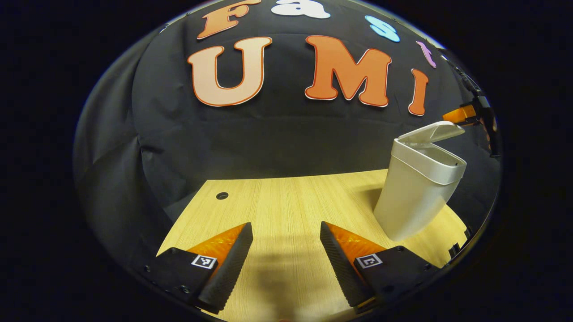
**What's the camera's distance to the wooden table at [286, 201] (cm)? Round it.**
48

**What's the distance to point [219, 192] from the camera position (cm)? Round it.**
53

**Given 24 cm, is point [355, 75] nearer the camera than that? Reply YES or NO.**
NO

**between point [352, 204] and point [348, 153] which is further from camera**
point [348, 153]

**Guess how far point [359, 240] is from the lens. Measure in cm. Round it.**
10

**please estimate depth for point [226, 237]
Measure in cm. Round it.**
11

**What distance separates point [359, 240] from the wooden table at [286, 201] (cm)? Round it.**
40

